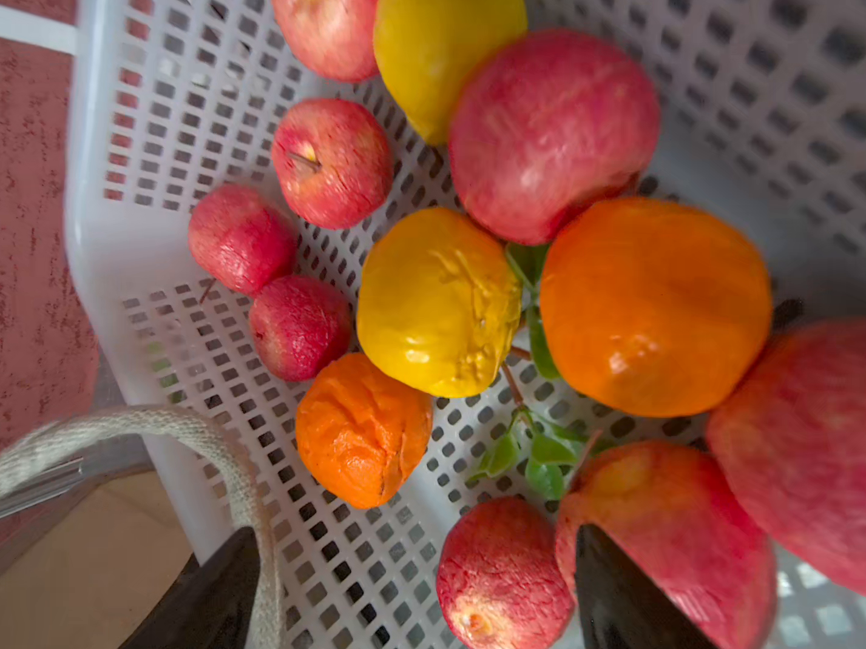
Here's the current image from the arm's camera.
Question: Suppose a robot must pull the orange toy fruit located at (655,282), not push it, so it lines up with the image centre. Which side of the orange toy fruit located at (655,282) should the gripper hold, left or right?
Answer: left

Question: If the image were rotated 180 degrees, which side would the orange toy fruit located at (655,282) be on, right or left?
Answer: left

